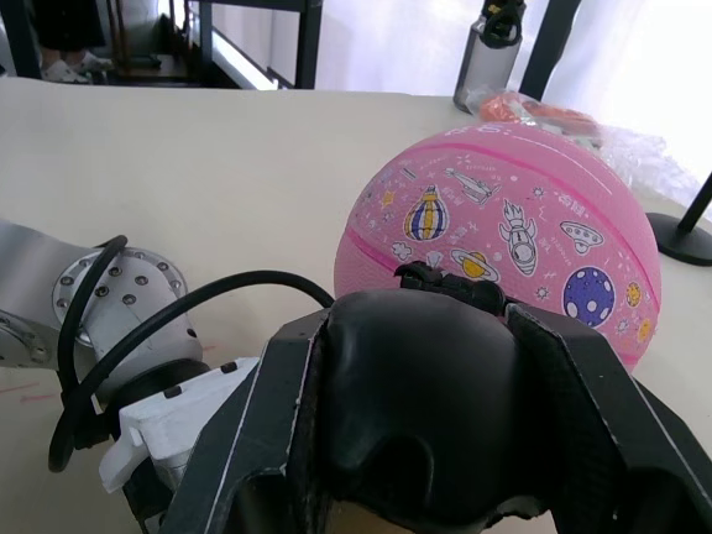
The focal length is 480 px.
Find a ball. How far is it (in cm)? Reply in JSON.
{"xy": [506, 204], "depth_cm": 21.4}
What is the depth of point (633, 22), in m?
0.822
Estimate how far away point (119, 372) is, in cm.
19.8
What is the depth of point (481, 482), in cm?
6.4
